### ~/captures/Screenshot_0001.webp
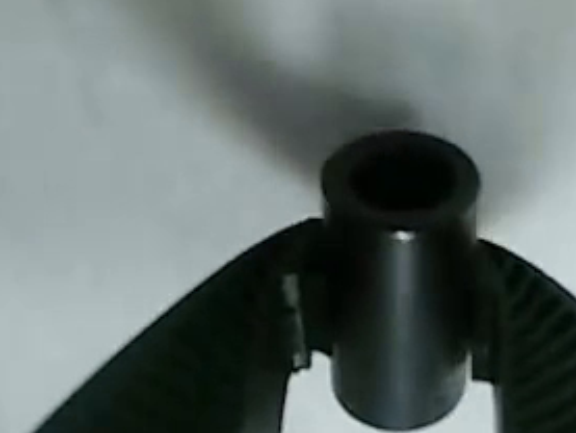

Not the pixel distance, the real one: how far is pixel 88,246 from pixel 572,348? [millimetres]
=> 84 mm
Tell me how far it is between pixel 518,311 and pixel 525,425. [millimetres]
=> 22 mm
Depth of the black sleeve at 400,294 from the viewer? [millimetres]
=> 116 mm
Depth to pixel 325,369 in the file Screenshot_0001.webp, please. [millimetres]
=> 161 mm
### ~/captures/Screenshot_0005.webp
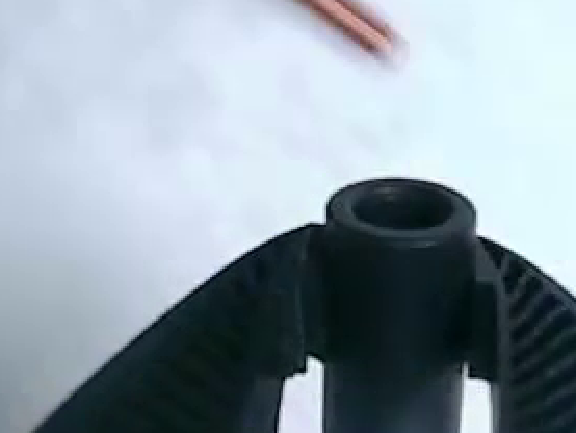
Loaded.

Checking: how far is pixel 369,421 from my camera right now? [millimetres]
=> 136 mm
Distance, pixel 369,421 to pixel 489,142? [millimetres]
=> 117 mm
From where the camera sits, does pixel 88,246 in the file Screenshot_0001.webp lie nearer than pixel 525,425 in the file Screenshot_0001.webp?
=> No
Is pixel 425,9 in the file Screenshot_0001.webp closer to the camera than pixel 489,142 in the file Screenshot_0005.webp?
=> Yes
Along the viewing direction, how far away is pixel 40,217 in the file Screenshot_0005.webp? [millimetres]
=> 263 mm
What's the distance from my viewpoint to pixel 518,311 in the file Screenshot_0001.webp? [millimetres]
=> 112 mm
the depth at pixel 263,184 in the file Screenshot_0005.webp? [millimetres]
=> 249 mm
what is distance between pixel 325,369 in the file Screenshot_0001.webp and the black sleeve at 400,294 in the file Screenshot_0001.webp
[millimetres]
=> 48 mm
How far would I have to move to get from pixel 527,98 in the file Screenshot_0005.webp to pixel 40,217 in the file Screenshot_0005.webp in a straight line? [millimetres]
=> 132 mm
